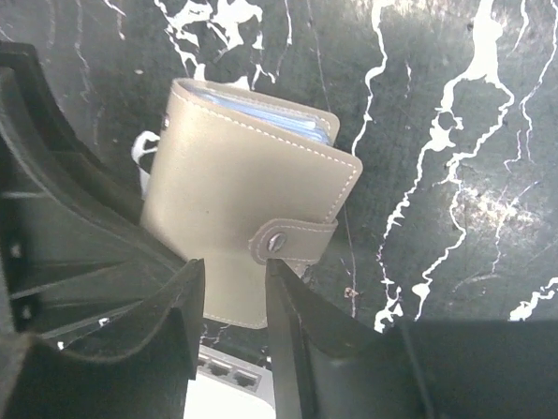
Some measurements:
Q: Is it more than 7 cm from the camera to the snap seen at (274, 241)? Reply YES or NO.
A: YES.
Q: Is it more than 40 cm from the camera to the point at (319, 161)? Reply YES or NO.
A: NO.
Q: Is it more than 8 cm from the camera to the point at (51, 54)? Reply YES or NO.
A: YES.
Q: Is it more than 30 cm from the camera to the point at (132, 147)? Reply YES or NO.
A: NO.
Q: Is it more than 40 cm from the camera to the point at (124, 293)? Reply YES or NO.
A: NO.
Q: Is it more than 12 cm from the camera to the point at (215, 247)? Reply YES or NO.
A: YES.
